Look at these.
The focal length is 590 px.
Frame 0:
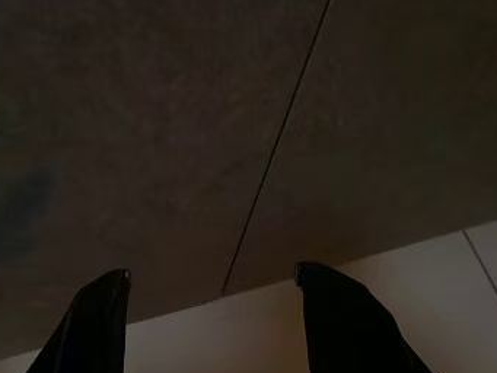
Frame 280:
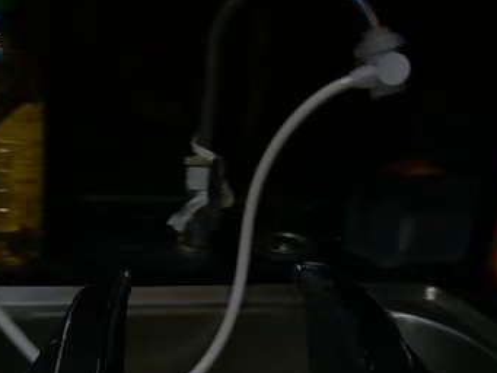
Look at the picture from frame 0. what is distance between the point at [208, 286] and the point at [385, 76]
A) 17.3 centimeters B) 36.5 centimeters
B) 36.5 centimeters
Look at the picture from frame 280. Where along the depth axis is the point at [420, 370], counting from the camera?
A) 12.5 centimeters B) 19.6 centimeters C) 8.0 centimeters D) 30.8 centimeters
C) 8.0 centimeters
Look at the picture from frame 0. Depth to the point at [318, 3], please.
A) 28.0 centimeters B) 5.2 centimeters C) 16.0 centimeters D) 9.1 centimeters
A) 28.0 centimeters
